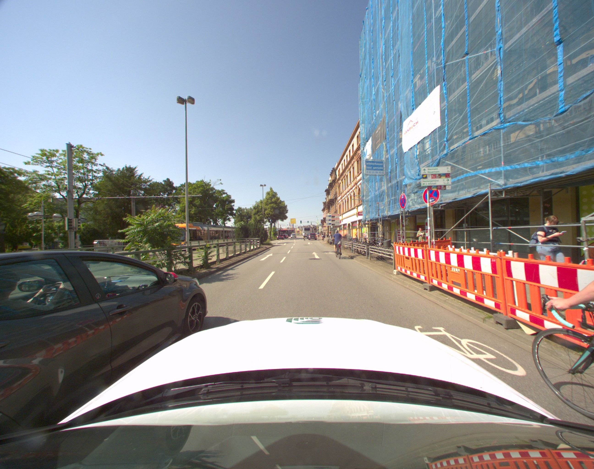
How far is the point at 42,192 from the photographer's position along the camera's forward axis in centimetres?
4068

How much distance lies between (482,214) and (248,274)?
1087cm

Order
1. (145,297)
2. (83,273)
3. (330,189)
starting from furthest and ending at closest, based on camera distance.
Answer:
(330,189) → (145,297) → (83,273)

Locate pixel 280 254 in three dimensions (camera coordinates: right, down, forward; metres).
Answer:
(-1.60, 1.66, 17.17)

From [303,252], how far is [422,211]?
954 centimetres

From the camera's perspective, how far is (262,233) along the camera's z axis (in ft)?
100

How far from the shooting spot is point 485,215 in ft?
28.3

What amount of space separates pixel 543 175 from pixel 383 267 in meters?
5.33

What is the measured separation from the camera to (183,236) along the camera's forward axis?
29.2 ft

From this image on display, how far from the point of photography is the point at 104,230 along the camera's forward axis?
92.9 ft

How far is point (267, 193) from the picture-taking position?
58596mm

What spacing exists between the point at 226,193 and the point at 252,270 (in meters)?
48.4

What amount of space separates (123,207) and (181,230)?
28.2 metres

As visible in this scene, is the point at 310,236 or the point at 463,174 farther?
the point at 310,236

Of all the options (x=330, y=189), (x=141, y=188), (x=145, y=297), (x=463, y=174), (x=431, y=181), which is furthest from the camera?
(x=330, y=189)

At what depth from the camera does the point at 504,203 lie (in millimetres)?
9180

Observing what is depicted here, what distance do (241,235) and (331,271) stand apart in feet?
78.4

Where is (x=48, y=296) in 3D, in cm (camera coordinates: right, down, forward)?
(-296, 74, 261)

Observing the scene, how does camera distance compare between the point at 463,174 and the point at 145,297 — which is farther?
the point at 463,174

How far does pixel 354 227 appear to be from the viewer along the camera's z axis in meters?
35.4

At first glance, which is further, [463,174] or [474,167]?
[463,174]

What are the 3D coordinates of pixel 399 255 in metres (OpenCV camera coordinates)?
(3.30, 0.73, 7.46)

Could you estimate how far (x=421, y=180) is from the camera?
21.0ft
